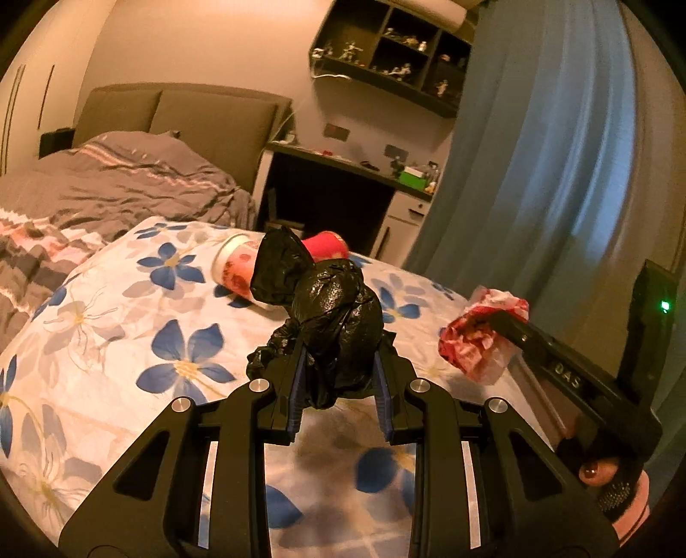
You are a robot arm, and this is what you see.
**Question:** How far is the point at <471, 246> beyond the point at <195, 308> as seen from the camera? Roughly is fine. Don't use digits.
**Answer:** Seventy-two centimetres

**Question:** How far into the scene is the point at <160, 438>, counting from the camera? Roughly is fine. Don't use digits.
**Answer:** Five centimetres

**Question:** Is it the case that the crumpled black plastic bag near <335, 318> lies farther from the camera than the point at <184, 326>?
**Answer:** No

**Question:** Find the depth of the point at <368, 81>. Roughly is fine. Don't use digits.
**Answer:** One hundred forty-one centimetres

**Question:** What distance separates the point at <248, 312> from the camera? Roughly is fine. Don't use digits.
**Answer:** Twenty-eight centimetres

